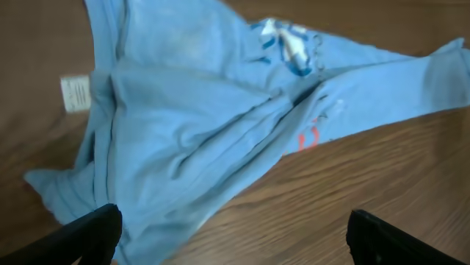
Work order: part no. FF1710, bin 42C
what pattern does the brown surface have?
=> wood grain
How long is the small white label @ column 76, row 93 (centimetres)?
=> 2.9 centimeters
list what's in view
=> A crumpled light blue garment or cloth with a white tag, a brown wooden surface, and two dark gripper fingers.
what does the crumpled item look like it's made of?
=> soft fabric
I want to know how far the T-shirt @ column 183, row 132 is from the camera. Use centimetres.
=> 19.7 centimeters
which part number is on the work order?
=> FF1710
